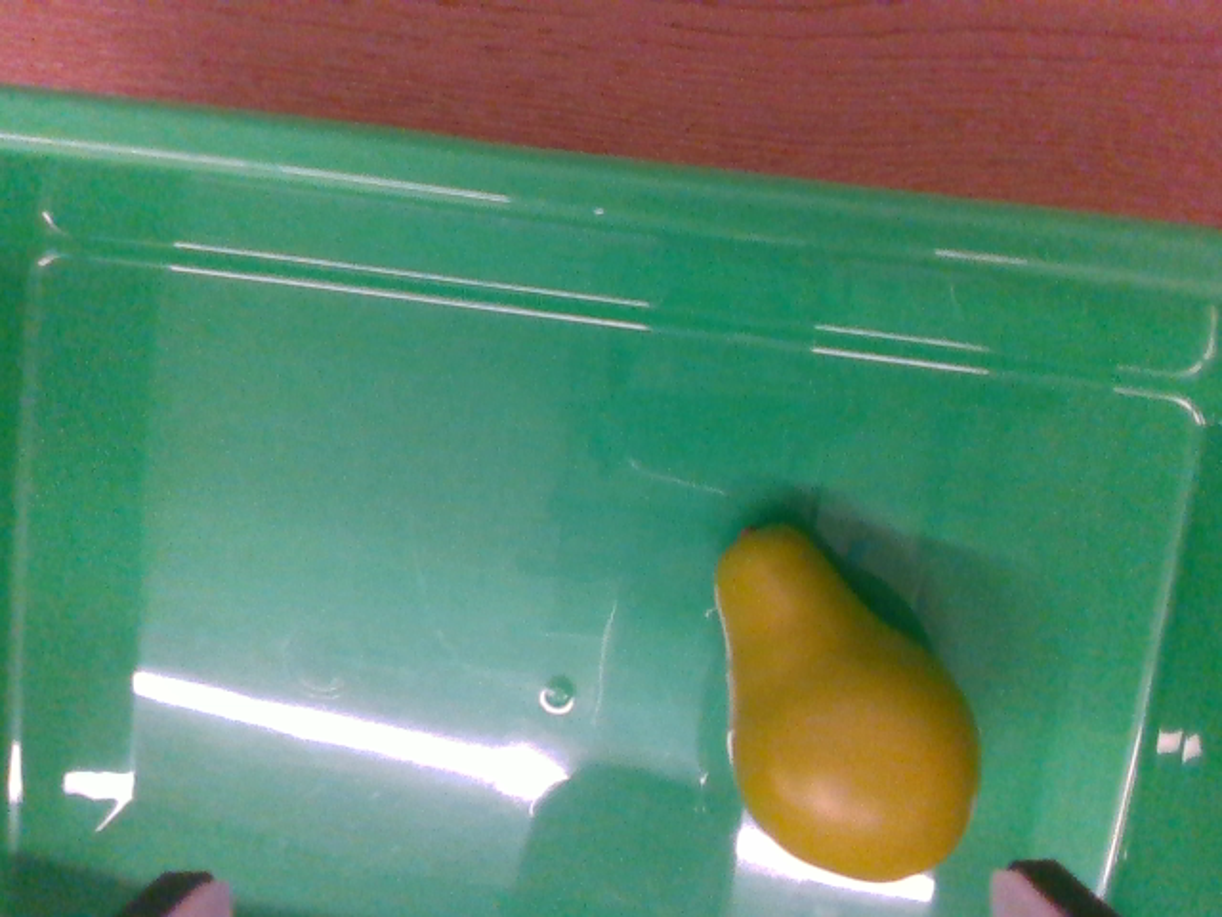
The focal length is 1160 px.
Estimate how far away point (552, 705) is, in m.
0.362
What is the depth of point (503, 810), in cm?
36.8
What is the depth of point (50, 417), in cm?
35.8
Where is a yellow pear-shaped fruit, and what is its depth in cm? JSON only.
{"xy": [854, 746], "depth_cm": 29.0}
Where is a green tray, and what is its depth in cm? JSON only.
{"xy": [396, 428], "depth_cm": 35.2}
